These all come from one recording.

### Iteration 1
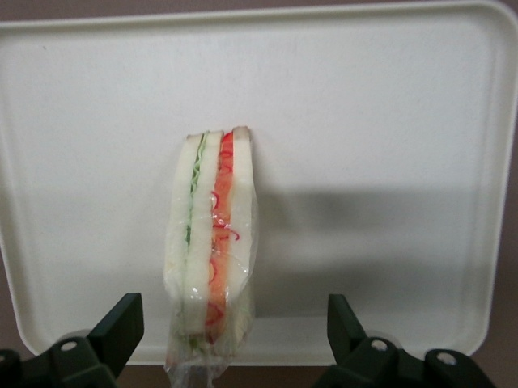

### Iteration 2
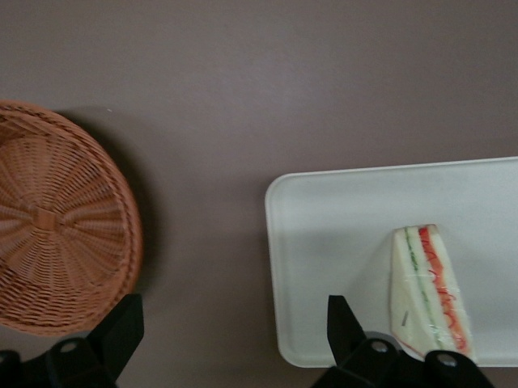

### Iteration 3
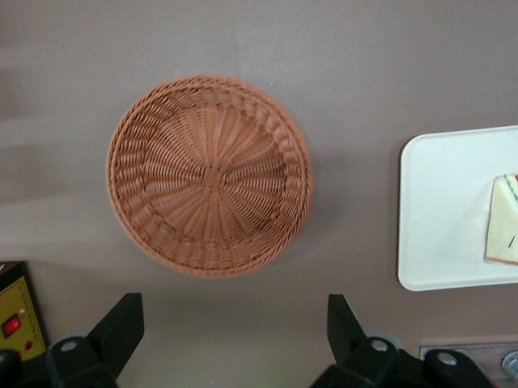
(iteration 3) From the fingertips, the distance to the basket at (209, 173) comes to 0.33 m.
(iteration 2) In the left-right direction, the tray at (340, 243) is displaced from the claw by 0.11 m to the right.
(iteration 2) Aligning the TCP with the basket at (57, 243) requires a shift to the left.
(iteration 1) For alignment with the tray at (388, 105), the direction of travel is right.
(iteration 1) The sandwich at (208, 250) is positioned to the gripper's left.
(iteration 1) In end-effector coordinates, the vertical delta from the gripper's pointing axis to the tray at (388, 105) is 0.11 m up.
